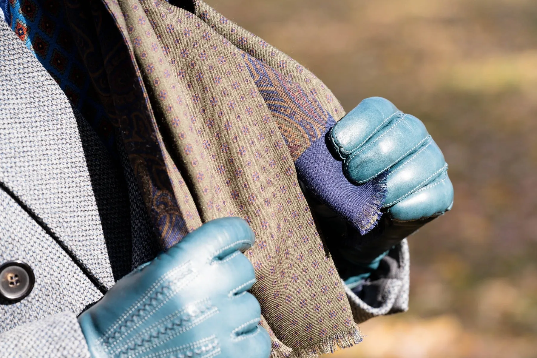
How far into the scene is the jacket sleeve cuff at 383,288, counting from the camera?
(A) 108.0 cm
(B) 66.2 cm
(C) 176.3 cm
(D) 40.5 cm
B
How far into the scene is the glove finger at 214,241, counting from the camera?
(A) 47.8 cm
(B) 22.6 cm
A
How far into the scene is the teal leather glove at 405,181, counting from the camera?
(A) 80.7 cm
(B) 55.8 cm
B
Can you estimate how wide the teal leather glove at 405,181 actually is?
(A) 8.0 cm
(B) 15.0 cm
A
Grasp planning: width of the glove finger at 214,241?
2.4 cm.
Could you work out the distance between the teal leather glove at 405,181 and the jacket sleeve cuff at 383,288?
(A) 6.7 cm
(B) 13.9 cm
B
